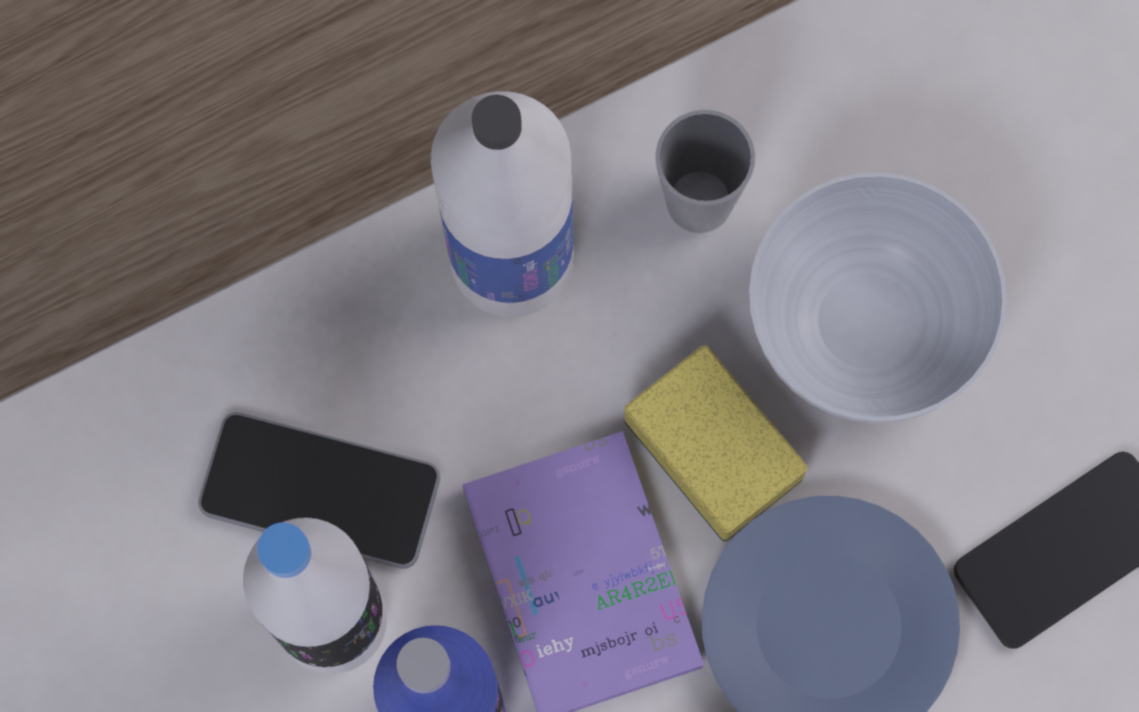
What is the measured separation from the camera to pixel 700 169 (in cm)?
191.8

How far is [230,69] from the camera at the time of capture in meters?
2.83

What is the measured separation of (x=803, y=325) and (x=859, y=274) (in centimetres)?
5.6

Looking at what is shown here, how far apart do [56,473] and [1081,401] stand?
2.361 ft

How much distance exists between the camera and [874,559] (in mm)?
1853

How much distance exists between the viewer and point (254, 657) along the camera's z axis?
1848 millimetres

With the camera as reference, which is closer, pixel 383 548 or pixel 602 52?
pixel 383 548

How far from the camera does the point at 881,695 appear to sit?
1.83 m

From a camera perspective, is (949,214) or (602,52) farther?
(602,52)

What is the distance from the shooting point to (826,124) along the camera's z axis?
1.93 metres

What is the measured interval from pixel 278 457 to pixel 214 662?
0.15m

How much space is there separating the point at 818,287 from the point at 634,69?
0.97m

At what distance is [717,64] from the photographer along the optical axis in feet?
6.38

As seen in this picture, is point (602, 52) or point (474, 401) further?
point (602, 52)

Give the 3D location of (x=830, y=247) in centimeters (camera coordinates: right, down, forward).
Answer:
(18.4, -7.6, 189.7)

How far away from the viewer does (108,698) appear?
6.045 ft

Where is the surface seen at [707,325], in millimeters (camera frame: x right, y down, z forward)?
(98, -22, 1900)
